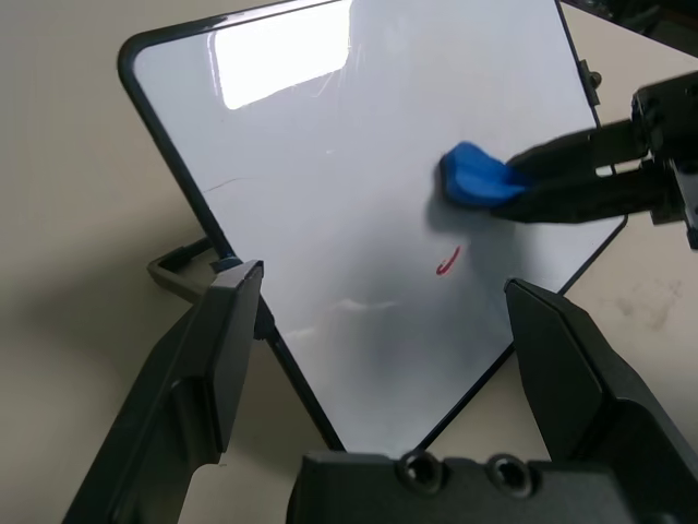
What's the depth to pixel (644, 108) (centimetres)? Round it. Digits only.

19

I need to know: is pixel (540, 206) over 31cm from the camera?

No

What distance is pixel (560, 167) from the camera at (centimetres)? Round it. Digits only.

22

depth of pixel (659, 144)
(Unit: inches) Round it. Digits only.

7

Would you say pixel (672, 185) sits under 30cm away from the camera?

Yes

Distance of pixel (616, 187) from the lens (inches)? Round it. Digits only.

8

